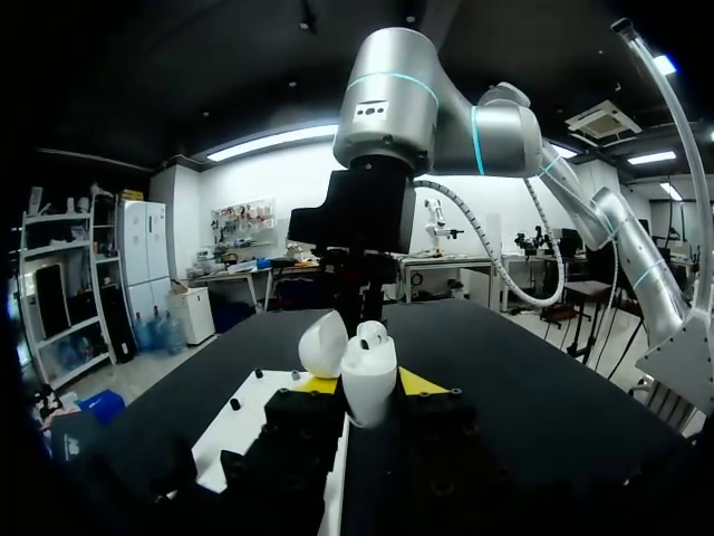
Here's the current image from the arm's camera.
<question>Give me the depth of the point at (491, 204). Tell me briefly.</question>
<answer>From the viewpoint of this photo, the point at (491, 204) is 300.0 cm away.</answer>
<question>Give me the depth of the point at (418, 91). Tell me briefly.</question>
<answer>From the viewpoint of this photo, the point at (418, 91) is 15.7 cm away.</answer>
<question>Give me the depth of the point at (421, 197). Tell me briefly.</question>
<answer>From the viewpoint of this photo, the point at (421, 197) is 295.3 cm away.</answer>
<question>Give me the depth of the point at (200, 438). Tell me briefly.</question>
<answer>From the viewpoint of this photo, the point at (200, 438) is 15.5 cm away.</answer>
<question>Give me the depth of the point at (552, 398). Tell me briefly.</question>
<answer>From the viewpoint of this photo, the point at (552, 398) is 20.1 cm away.</answer>
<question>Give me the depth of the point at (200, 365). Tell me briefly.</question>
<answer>From the viewpoint of this photo, the point at (200, 365) is 33.0 cm away.</answer>
